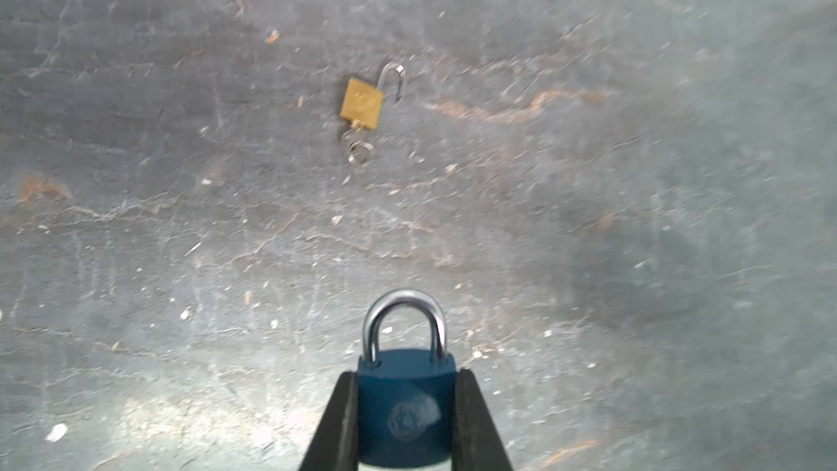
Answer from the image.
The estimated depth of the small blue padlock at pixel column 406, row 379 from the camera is 8 centimeters.
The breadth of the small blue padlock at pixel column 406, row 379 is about 2 centimeters.
